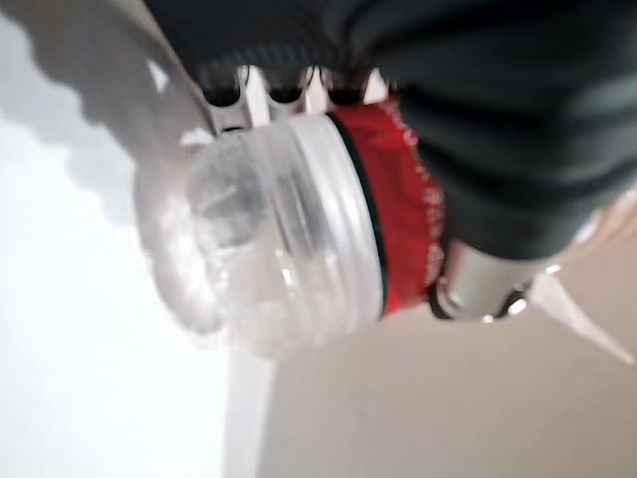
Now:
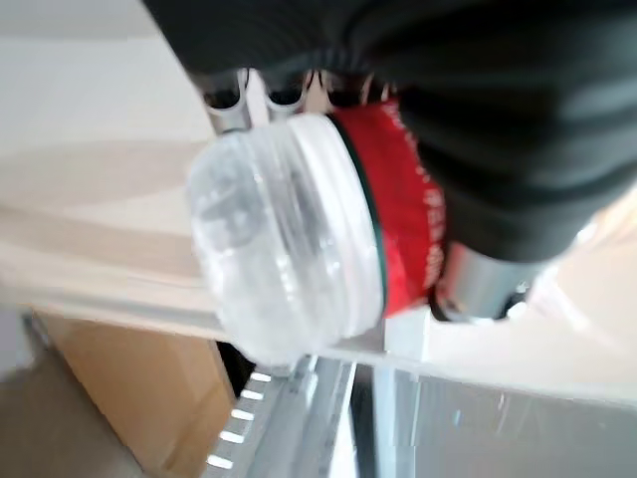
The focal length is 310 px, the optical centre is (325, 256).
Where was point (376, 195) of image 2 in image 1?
moved
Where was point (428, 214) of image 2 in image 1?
moved
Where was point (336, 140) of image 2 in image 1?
moved
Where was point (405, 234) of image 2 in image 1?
moved
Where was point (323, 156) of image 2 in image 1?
moved
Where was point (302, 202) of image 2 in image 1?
moved
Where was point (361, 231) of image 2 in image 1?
moved
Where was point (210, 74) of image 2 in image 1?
on the gripper
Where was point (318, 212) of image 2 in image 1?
moved
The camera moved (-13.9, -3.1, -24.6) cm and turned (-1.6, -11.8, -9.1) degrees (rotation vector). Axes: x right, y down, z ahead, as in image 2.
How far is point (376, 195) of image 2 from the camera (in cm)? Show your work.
Same point in image 1: it moved, so can't triangulate
Depth ≈ 8.3 cm
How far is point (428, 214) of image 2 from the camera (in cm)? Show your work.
Same point in image 1: it moved, so can't triangulate
Depth ≈ 8.7 cm
